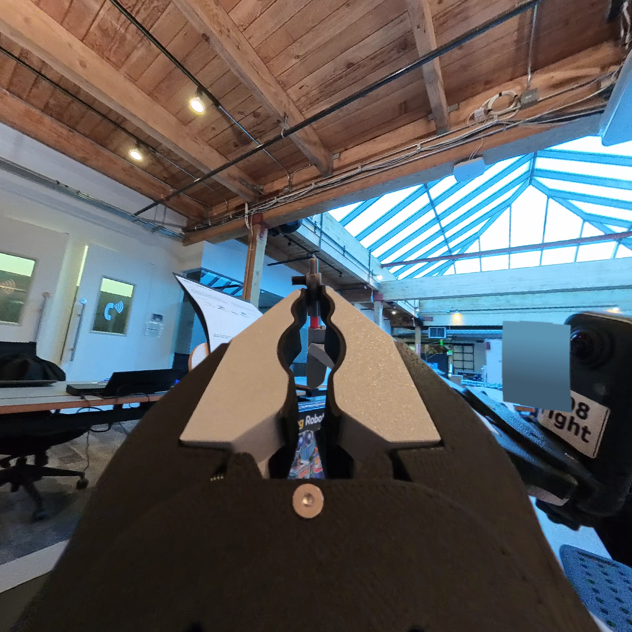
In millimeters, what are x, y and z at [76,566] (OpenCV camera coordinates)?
(-41, 43, 46)

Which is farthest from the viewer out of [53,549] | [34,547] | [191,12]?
[191,12]

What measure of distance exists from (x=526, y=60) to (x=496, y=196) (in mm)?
3398

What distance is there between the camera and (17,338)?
3.09m

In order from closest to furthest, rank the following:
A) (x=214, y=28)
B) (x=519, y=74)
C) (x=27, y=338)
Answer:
(x=214, y=28) → (x=519, y=74) → (x=27, y=338)

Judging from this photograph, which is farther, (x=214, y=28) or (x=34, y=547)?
(x=214, y=28)

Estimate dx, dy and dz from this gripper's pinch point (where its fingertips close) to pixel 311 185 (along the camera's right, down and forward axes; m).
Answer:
(-0.058, -1.581, 3.088)

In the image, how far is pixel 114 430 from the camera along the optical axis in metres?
3.20

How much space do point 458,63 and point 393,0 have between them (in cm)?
71.3

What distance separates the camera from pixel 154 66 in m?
2.34

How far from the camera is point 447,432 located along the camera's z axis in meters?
0.07

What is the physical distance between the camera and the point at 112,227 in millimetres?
3934

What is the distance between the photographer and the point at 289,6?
1.86 m

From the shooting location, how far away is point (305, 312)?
12.9cm

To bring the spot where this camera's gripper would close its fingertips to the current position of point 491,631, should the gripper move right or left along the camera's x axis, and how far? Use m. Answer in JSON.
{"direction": "right", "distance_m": 0.025}

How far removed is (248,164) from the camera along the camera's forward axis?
3.44 metres

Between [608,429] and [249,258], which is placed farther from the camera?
[249,258]

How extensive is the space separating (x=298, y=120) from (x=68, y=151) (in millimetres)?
2762

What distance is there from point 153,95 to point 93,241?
220.7 cm

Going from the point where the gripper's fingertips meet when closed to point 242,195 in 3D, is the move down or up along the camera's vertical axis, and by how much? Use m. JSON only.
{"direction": "up", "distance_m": 1.642}

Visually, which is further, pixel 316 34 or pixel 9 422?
pixel 316 34

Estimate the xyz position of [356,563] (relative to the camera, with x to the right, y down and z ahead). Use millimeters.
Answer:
(7, 40, 43)

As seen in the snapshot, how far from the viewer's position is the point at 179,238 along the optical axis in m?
4.81

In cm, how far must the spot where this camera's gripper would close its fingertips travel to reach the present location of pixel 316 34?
281.7

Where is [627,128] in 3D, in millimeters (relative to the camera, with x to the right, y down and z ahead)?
(1943, -1168, 1655)

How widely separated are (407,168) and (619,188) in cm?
419.1

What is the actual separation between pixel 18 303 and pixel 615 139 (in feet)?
18.73
